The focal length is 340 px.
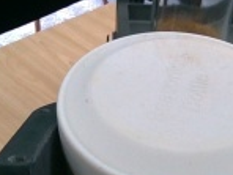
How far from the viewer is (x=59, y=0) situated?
1.491 meters

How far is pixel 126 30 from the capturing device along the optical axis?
0.967 feet

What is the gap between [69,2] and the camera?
60.54 inches

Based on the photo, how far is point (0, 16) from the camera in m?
1.353

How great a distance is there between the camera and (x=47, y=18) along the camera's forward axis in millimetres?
1790

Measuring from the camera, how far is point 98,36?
569mm

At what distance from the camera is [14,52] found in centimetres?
53.0

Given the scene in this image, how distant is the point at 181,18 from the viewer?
23.3 centimetres

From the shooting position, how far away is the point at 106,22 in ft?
1.990
